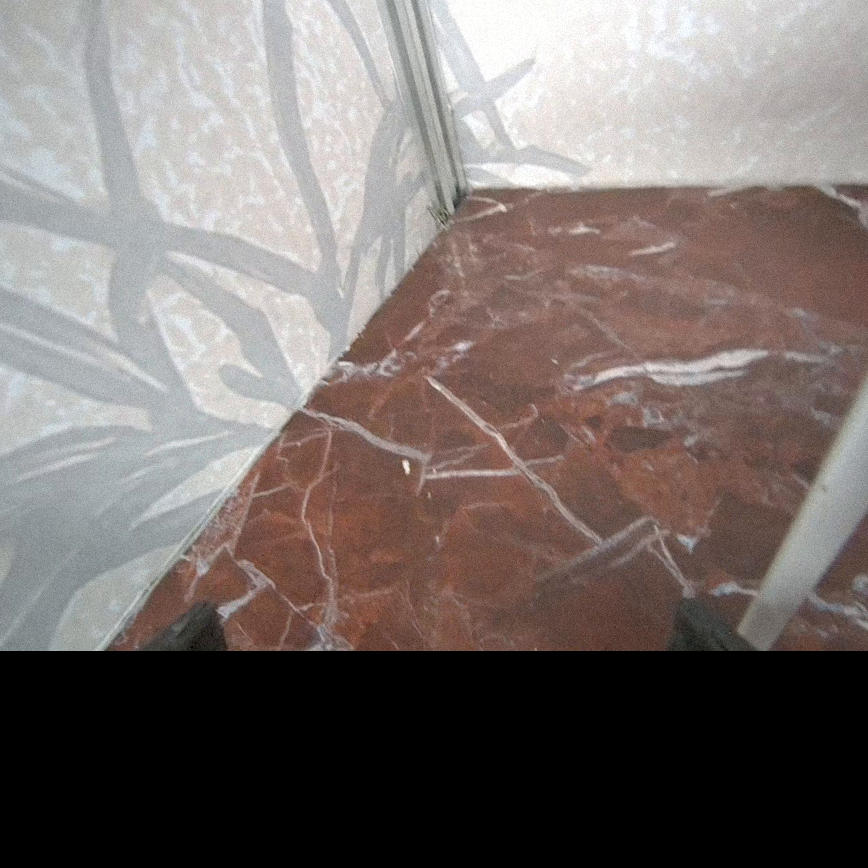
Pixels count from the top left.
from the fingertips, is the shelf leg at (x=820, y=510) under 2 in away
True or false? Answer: False.
